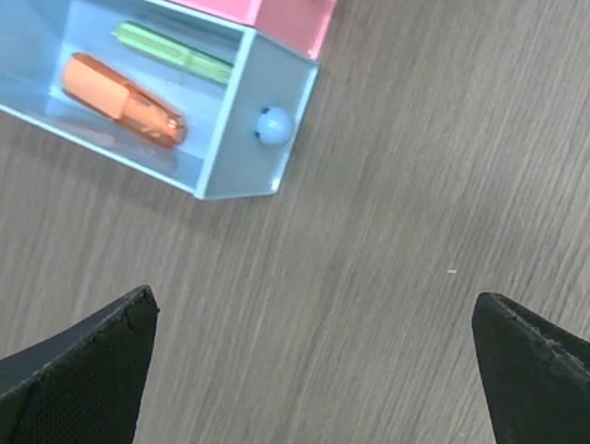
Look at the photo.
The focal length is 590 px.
The depth of the spot at pixel (116,380) is 12.2 centimetres.
The depth of the spot at pixel (406,266) is 29.6 centimetres.
The depth of the spot at pixel (279,279) is 32.2 centimetres.
The depth of the spot at pixel (41,221) is 38.2 centimetres.
The depth of the spot at pixel (583,233) is 26.5 centimetres.
The depth of the spot at pixel (550,168) is 27.0 centimetres.
Looking through the camera, the spot at pixel (271,362) is about 32.4 centimetres away.
The estimated distance from the spot at pixel (583,233) to the spot at pixel (406,266) is 8.5 centimetres.
